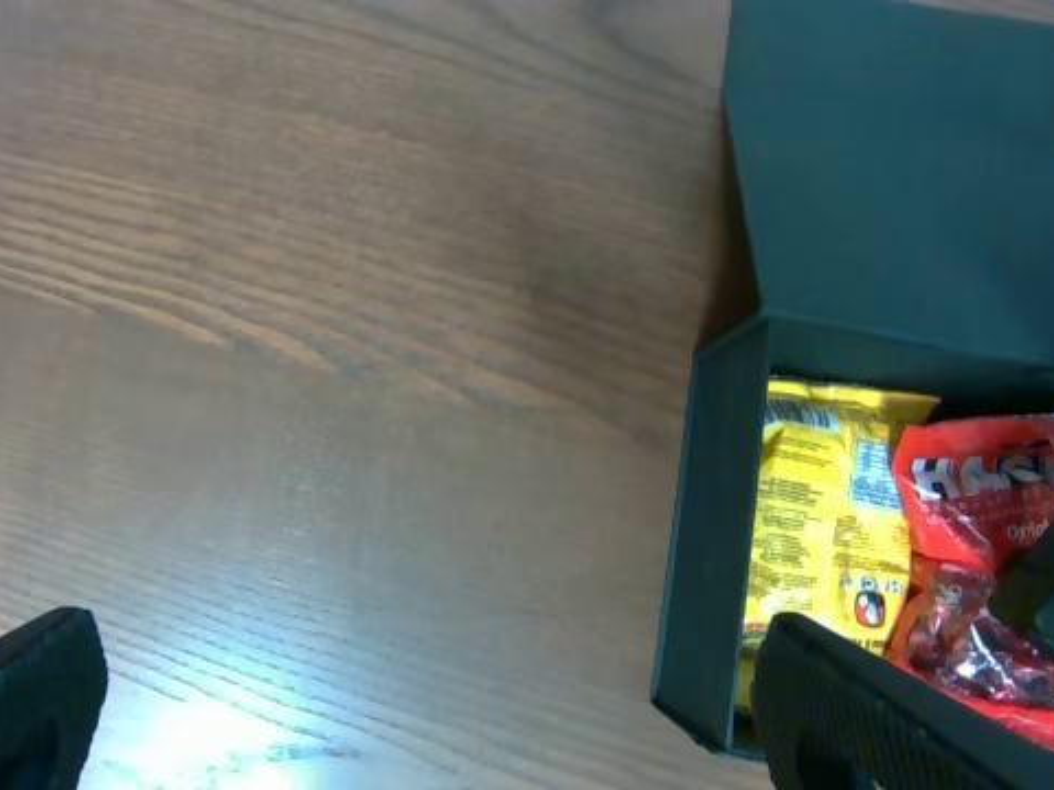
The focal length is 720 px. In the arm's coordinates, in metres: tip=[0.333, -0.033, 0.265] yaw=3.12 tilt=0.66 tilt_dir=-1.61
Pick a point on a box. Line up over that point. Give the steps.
Box: at (932, 227)
Going straight down, the gripper lands at: (409, 570)
Error right in the image ≈ 0.255 m
Error up in the image ≈ 0.170 m
Image right, in the arm's axes = (cos(yaw), sin(yaw)) = (cos(3.12), sin(3.12)) = (-1.000, 0.022)
Image up, in the arm's axes = (-sin(yaw), cos(yaw)) = (-0.022, -1.000)
Move = error right × image right + error up × image up = 0.255 × (-1.000, 0.022) + 0.170 × (-0.022, -1.000) = (-0.259, -0.164) m
Goal = tip + move = (0.333, -0.033) + (-0.259, -0.164) = (0.074, -0.197) m
Distance to move = √((-0.259)² + (-0.164)²) = 0.307 m
Lined up before moving (within 0.02 m)? 0.307 ≥ 0.02, so no
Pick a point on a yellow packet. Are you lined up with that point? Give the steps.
Yellow packet: at (828, 558)
Going straight down, the gripper lands at: (409, 570)
Error right in the image ≈ 0.196 m
Error up in the image ≈ 0.009 m
Image right, in the arm's axes = (cos(yaw), sin(yaw)) = (cos(3.12), sin(3.12)) = (-1.000, 0.022)
Image up, in the arm's axes = (-sin(yaw), cos(yaw)) = (-0.022, -1.000)
Move = error right × image right + error up × image up = 0.196 × (-1.000, 0.022) + 0.009 × (-0.022, -1.000) = (-0.196, -0.005) m
Goal = tip + move = (0.333, -0.033) + (-0.196, -0.005) = (0.137, -0.038) m
Distance to move = √((-0.196)² + (-0.005)²) = 0.196 m
Lined up (within 0.02 m)? 0.196 ≥ 0.02, so no
